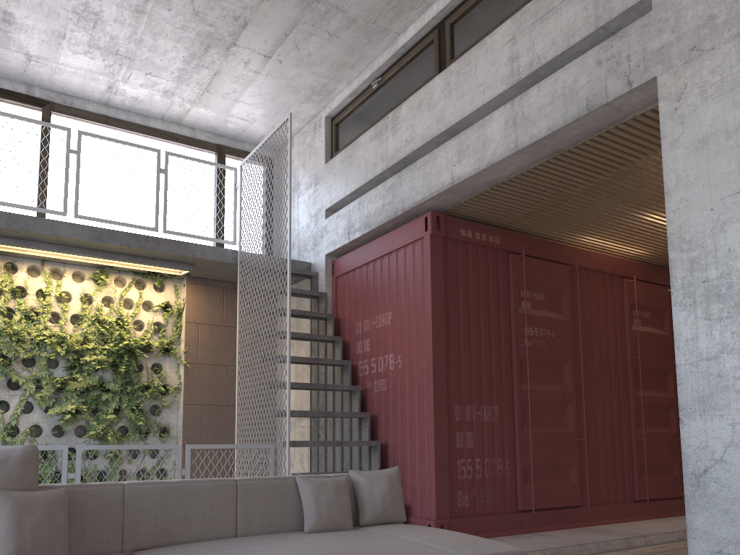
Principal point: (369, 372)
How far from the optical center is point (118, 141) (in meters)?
6.74

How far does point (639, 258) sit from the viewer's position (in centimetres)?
783

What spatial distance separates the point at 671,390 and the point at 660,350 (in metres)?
0.53

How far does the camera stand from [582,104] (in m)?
4.43

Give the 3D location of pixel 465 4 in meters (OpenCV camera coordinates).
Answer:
(0.85, -3.31, 5.70)

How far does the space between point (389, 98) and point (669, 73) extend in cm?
346

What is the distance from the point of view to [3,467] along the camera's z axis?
2.90 m

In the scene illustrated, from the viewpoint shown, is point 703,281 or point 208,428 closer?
point 703,281

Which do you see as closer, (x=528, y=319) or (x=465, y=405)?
(x=465, y=405)

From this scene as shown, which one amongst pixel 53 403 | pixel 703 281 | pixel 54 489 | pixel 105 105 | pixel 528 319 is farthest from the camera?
pixel 105 105

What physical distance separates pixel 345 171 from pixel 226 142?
222 cm

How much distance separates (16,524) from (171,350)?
5199 millimetres

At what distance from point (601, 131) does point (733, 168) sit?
1.34 metres

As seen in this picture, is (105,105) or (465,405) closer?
(465,405)

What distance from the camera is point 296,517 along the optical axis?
3823 millimetres

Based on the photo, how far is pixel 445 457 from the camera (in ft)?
19.1

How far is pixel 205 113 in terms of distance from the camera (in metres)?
7.90

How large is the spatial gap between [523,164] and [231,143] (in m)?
4.79

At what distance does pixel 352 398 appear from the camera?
22.5ft

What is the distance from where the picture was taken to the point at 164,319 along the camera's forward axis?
25.0 ft

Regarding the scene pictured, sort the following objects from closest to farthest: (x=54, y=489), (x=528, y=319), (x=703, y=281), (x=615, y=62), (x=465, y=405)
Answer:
1. (x=54, y=489)
2. (x=703, y=281)
3. (x=615, y=62)
4. (x=465, y=405)
5. (x=528, y=319)

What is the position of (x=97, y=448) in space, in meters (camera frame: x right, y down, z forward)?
(-2.23, 0.62, 5.18)

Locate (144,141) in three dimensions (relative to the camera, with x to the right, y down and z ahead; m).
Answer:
(-2.82, -2.90, 7.92)
